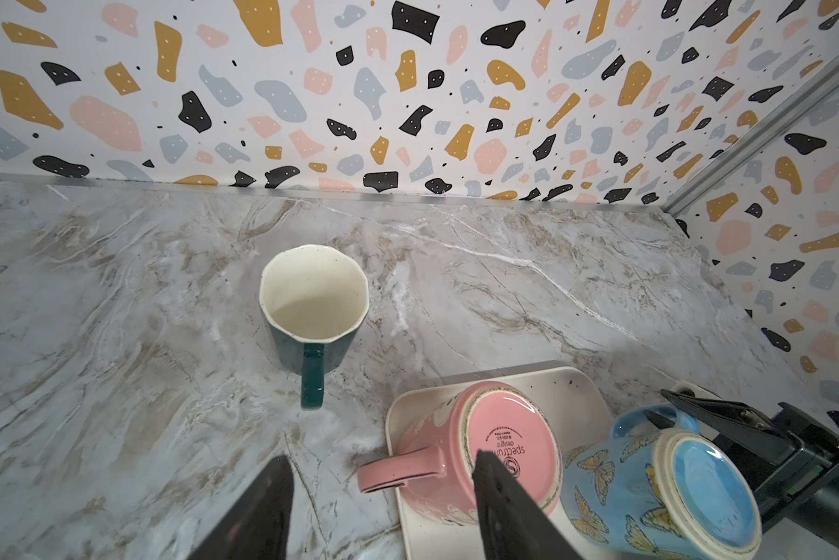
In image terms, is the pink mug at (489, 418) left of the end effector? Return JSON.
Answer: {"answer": false}
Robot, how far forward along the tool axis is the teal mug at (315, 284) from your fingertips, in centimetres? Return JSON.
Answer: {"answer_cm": 19.9}
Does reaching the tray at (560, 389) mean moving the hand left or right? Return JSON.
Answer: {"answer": "right"}
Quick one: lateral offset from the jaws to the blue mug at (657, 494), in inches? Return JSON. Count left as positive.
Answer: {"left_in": -7.9}
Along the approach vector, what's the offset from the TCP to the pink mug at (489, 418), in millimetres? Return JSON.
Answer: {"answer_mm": 96}
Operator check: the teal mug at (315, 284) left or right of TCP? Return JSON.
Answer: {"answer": "left"}
